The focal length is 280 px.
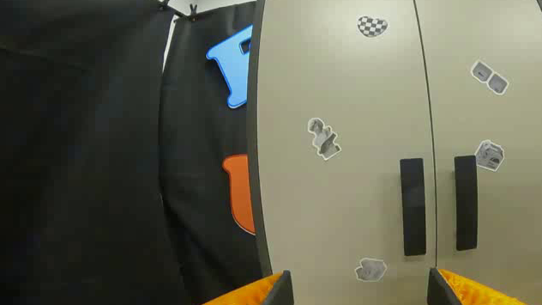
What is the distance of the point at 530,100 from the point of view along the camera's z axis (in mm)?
264

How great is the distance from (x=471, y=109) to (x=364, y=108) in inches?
6.15

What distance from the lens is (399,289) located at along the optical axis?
327 mm

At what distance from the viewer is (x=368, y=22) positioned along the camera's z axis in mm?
353

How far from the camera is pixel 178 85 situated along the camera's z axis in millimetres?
999

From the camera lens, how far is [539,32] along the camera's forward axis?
0.24 metres

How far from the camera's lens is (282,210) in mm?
383

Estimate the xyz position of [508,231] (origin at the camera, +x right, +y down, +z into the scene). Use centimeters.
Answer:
(34.1, 14.1, 27.8)

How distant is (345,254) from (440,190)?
0.557 feet

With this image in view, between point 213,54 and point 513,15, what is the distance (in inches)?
37.68

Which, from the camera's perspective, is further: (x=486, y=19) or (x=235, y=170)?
(x=235, y=170)

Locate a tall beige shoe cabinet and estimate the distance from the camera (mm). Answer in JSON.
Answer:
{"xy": [412, 100], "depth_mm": 329}

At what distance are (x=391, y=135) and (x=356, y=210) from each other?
125mm

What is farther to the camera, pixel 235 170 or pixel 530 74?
pixel 235 170

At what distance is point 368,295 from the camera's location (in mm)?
342

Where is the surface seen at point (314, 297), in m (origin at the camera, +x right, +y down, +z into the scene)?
(0.049, 0.254, 0.370)

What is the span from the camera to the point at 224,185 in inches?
36.58

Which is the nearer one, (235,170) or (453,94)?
(453,94)
